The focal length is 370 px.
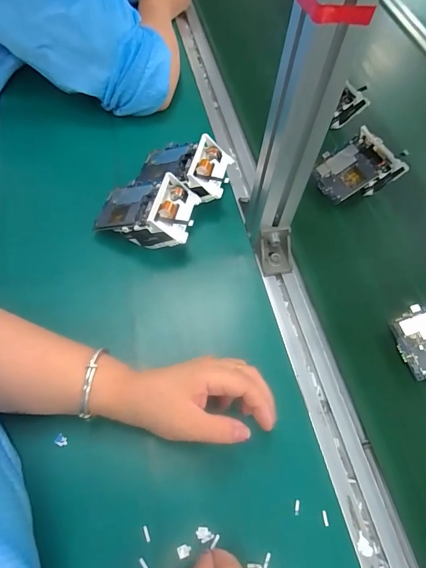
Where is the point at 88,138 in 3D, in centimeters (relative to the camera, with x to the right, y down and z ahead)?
(-18.1, -21.2, 54.0)

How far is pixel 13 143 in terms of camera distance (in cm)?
56.7

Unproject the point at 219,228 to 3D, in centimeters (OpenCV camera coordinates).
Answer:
(0.8, -6.8, 45.8)

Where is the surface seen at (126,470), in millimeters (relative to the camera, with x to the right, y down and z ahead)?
(-78, 169, 337)

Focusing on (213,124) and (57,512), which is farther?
(213,124)

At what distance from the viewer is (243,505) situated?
325 millimetres

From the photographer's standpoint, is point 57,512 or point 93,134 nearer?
point 57,512

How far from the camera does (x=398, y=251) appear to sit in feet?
1.639

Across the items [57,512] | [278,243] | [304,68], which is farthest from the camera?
[278,243]

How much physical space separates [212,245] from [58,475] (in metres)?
0.280

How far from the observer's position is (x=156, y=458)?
0.344 m

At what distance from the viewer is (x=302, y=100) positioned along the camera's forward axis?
30.7cm

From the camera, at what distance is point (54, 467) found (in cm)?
33.0

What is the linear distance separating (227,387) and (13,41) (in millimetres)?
515

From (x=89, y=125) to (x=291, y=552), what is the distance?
0.561m

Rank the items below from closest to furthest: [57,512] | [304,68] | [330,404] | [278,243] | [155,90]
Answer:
[304,68] → [57,512] → [330,404] → [278,243] → [155,90]

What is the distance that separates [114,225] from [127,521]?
0.948 feet

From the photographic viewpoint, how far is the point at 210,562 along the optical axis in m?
0.278

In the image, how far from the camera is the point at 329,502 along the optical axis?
1.075ft

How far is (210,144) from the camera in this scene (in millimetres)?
466

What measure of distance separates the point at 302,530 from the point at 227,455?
0.085 meters

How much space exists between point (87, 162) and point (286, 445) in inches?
18.30

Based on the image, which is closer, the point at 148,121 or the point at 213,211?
the point at 213,211
